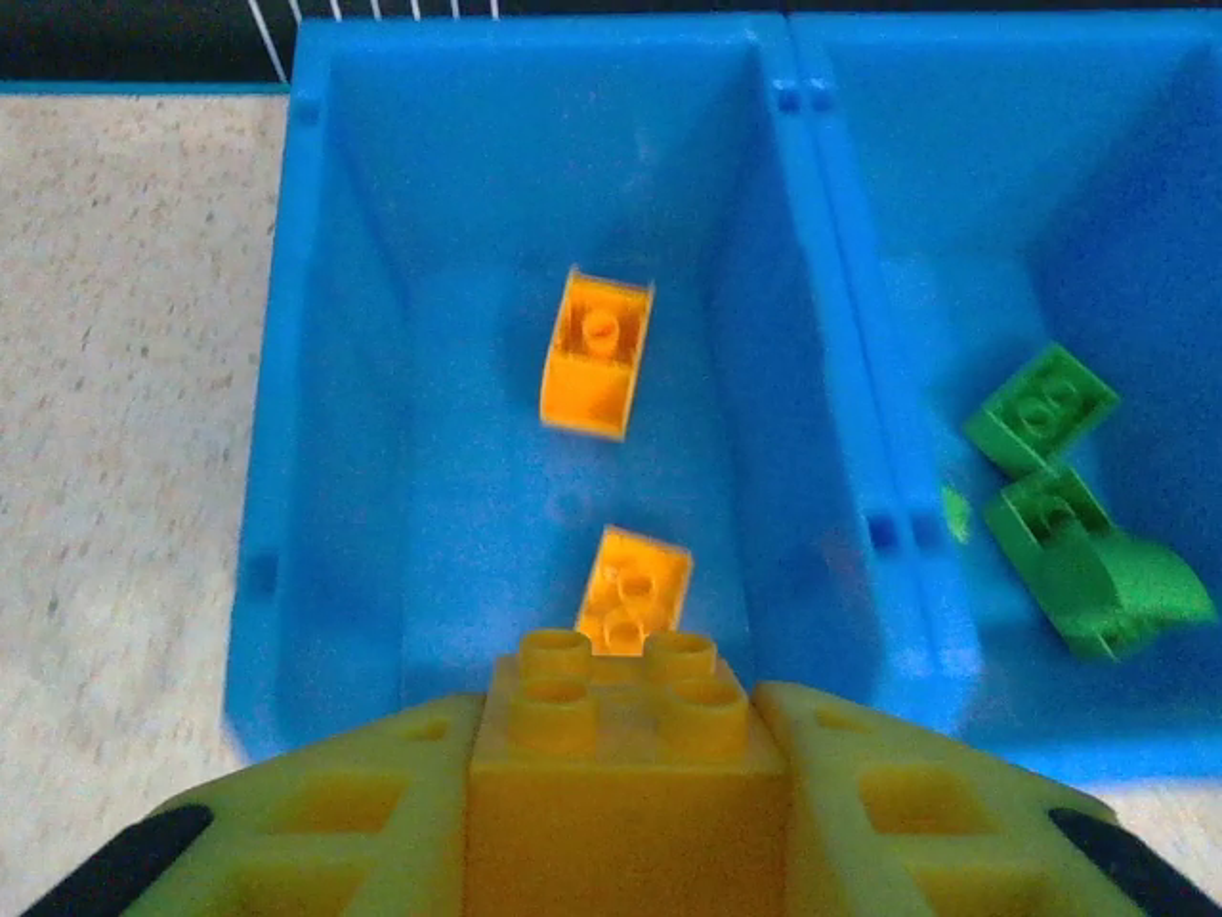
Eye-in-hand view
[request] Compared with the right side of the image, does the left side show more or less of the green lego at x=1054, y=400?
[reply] less
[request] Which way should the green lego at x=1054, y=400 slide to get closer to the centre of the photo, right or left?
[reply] left
